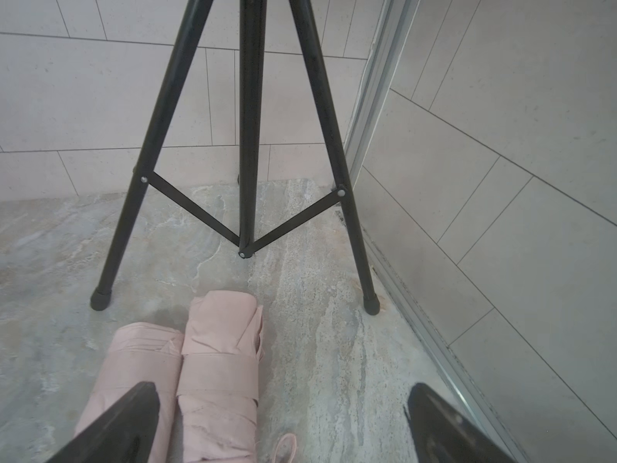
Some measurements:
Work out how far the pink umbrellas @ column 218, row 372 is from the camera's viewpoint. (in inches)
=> 8.3 in
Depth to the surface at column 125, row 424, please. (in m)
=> 0.067 m
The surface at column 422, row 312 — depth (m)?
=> 0.399 m
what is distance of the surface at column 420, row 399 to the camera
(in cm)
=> 8.7 cm
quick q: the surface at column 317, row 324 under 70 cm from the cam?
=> yep
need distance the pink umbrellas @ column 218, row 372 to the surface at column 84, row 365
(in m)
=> 0.136 m
